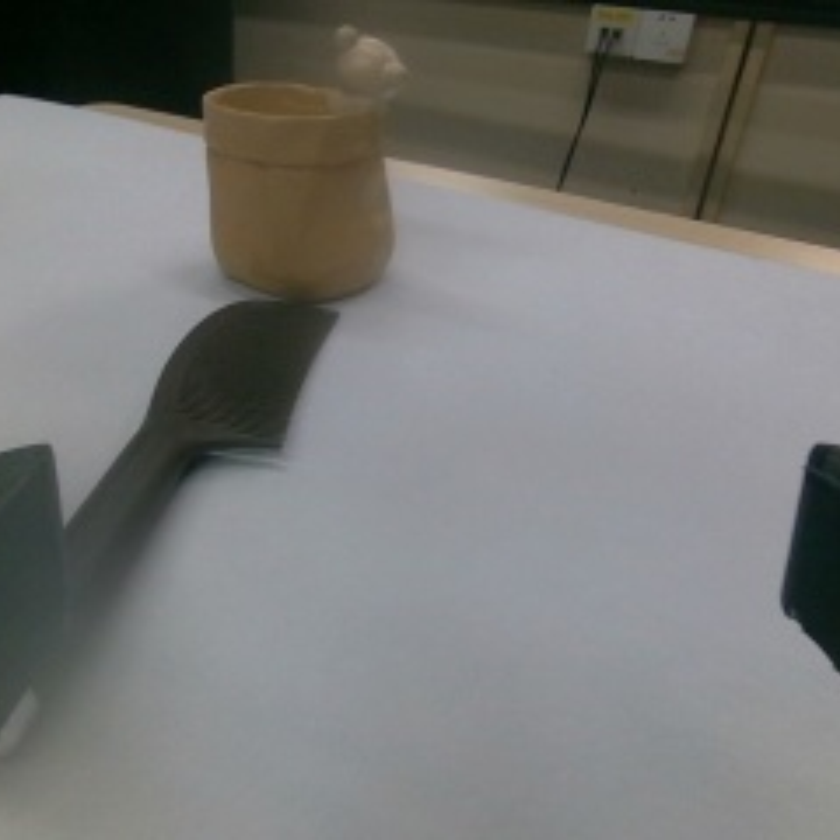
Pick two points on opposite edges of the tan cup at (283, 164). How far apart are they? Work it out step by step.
Physical size: about 7.4 cm
Edge pixels: (208, 164), (383, 164)
Apparent size = 383 - 208 = 175 px
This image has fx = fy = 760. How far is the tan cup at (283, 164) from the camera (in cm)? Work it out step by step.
Distance from the camera = focal length * physical size / apparent size = 760 * 7.4 / 175 = 32.1 cm
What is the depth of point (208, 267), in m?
0.361
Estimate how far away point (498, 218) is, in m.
0.424
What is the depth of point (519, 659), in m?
0.183
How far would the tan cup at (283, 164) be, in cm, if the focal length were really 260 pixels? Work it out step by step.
Distance from the camera = focal length * physical size / apparent size = 260 * 7.4 / 175 = 11.0 cm
